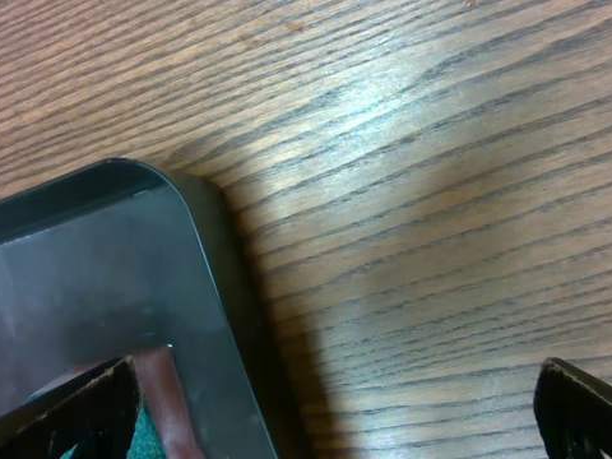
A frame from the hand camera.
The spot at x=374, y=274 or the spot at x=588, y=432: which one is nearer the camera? the spot at x=588, y=432
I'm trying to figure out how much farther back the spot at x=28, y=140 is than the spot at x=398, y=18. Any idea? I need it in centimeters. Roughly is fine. 5 centimeters
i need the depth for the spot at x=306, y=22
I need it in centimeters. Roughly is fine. 15 centimeters
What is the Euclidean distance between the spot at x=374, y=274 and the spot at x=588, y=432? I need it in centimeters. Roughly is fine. 10 centimeters
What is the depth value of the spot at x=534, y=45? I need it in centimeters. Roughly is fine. 14 centimeters
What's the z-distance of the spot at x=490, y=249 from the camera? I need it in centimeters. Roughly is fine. 15 centimeters
